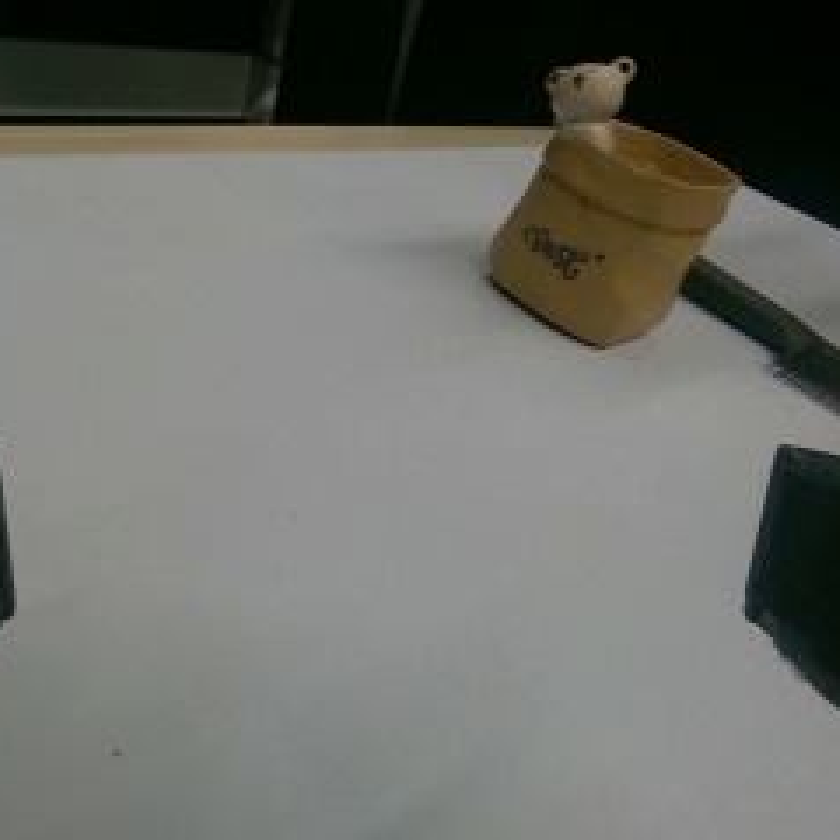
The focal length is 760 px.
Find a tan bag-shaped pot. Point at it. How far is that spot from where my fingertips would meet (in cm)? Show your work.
Where the fingertips would meet: at (376, 470), depth ≈ 11.4 cm
Tan bag-shaped pot: at (614, 218), depth ≈ 30.4 cm
Forward = object depth - fingertip depth = 30.4 - 11.4 = 19.0 cm
Right of the fingertips ≈ 11.2 cm
Down from the fingertips ≈ -8.8 cm
Straight-line distance = sqrt(forward^2 + right^2 + down^2) = sqrt(19.0^2 + 11.2^2 + (-8.8)^2) = 23.7 cm
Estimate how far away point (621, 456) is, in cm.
27.4
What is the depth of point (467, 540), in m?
0.221
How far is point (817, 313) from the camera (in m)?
0.436
